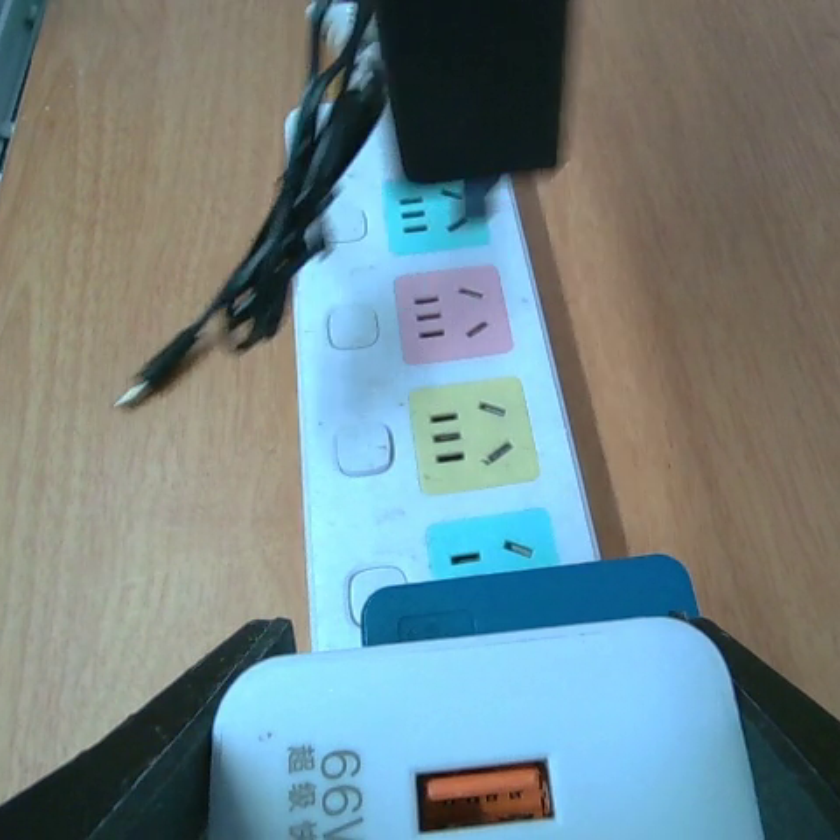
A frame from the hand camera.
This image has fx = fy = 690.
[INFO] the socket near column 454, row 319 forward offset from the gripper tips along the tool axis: 13.5 cm
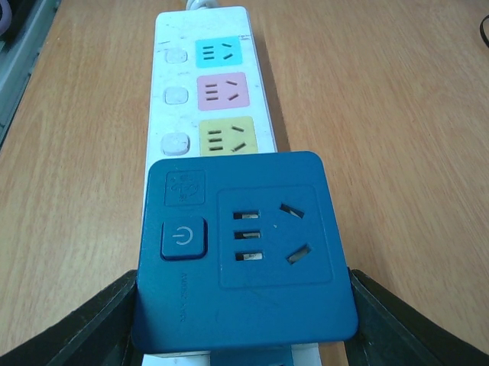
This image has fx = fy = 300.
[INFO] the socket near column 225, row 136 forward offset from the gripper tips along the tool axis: 10.4 cm
